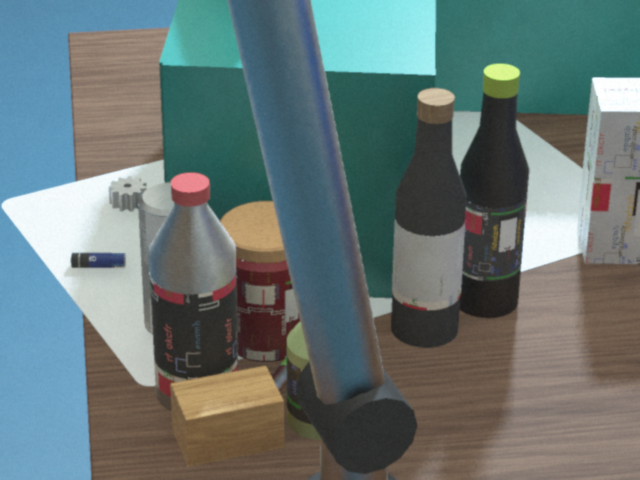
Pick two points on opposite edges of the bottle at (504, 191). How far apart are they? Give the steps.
Physical size ≈ 5.4 cm
Edges: (465, 191), (527, 191)
Size in the image = 527 − 465 = 62 px
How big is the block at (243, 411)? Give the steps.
Physical size ≈ 9.4 cm
Edges: (172, 426), (283, 404)
Size in the image = √((283 − 172)² + (426 − 404)²) = 113 px
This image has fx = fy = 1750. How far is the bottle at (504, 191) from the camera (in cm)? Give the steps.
Distance = focal length × physical size ÷ size in the image = 1750 × 5.4 ÷ 62 = 152.4 cm
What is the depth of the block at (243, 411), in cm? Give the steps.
Distance = focal length × physical size ÷ size in the image = 1750 × 9.4 ÷ 113 = 145.6 cm
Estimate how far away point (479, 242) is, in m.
1.53
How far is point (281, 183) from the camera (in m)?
1.13
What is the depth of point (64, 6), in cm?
406.3
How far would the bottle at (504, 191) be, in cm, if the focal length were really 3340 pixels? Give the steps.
Distance = focal length × physical size ÷ size in the image = 3340 × 5.4 ÷ 62 = 290.9 cm
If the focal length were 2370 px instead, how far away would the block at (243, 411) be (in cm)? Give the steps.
Distance = focal length × physical size ÷ size in the image = 2370 × 9.4 ÷ 113 = 197.2 cm
